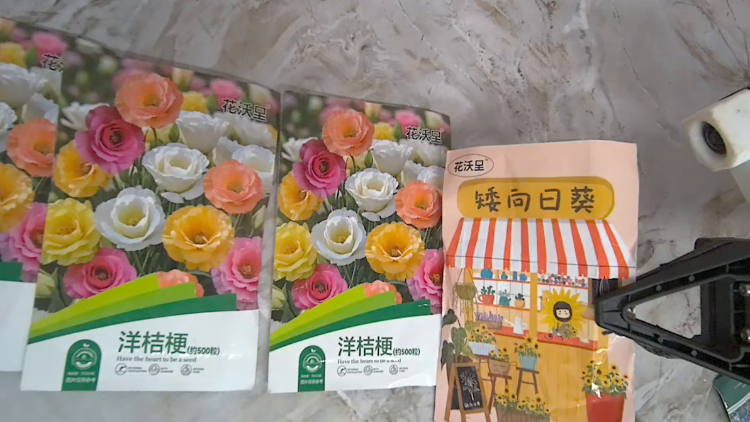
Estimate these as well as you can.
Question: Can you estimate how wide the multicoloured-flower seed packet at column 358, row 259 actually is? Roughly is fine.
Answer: Roughly 11 cm.

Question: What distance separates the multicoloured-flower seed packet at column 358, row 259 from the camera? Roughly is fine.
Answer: 27 cm, roughly.

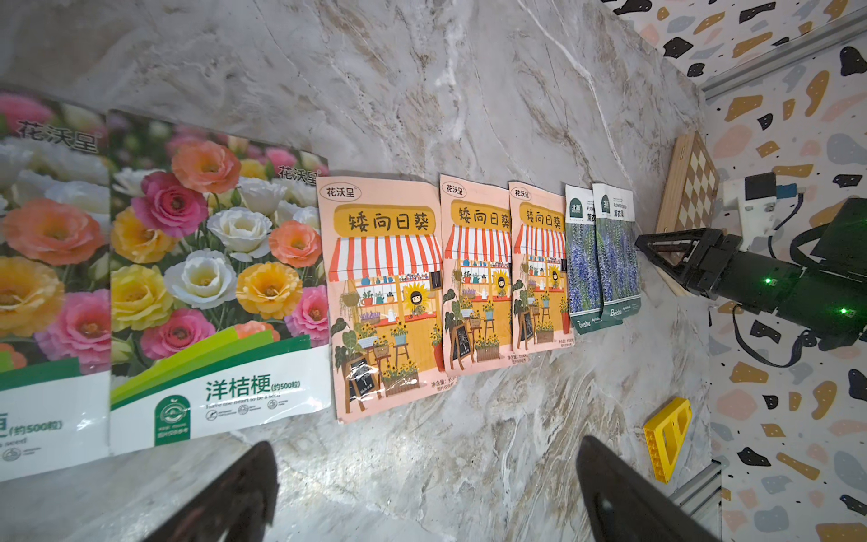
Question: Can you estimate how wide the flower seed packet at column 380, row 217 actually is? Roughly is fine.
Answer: Roughly 10 cm.

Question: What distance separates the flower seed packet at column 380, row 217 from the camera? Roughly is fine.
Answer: 24 cm, roughly.

